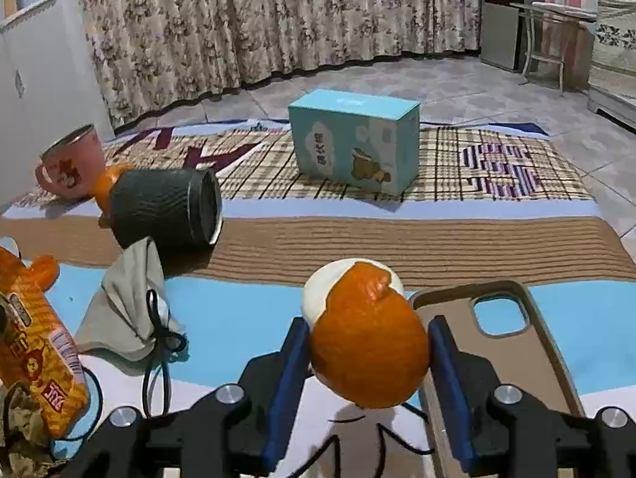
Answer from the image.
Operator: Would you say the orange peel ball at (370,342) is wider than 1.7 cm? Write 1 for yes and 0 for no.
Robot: 1
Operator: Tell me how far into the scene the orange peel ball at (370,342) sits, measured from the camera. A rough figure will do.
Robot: 10 cm
